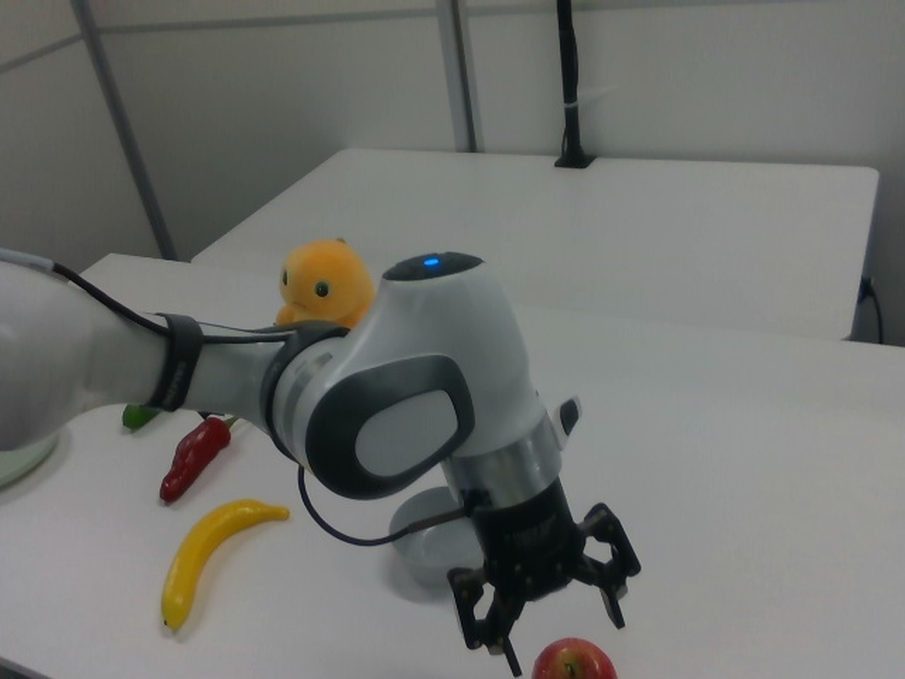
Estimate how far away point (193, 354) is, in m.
0.584
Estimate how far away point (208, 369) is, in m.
0.594
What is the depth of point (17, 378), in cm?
42.6
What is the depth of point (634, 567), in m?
0.685
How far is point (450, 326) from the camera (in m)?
0.553
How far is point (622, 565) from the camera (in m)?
0.683
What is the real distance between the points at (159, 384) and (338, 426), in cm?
13.9
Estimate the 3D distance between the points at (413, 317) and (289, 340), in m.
0.116
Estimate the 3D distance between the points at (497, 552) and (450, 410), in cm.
14.9
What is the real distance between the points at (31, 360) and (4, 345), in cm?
1.5
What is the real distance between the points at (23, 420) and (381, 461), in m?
0.202
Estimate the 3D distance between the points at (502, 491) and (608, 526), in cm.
11.7
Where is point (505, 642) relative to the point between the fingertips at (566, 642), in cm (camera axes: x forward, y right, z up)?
-2.9, -5.2, 1.0
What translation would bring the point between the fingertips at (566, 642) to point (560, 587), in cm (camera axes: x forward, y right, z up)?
-2.9, -0.8, 5.4
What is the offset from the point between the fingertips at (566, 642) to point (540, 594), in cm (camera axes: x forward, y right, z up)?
-3.4, -2.5, 5.0
